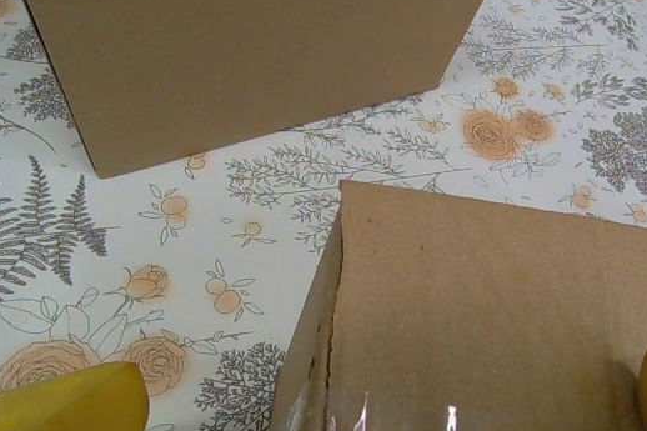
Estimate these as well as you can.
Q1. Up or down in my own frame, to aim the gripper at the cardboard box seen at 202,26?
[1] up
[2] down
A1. 1

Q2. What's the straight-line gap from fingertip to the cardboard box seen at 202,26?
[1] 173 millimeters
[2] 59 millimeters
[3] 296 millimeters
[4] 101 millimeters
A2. 1

